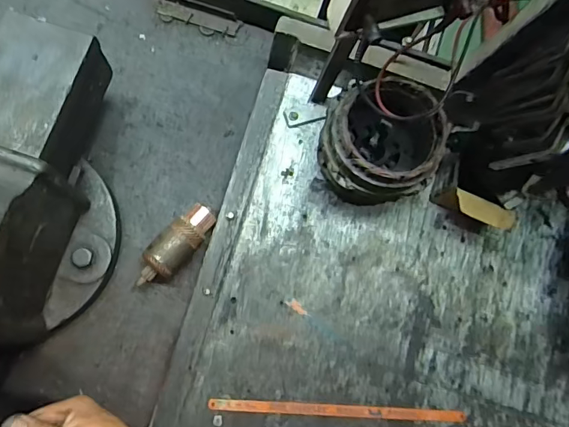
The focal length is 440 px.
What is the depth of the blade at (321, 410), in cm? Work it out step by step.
Edge pixels: (207, 403), (466, 417)
True size ≈ 31.0 cm
Apparent size = √((466 − 207)² + (417 − 403)²) = 259 px
Depth = focal length × true size ÷ apparent size = 440 × 31.0 ÷ 259 = 52.7 cm
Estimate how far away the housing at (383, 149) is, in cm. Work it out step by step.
Edge pixels: (317, 141), (446, 140)
True size ≈ 15.6 cm
Apparent size = √((446 − 317)² + (141 − 140)²) = 129 px
Depth = focal length × true size ÷ apparent size = 440 × 15.6 ÷ 129 = 53.2 cm
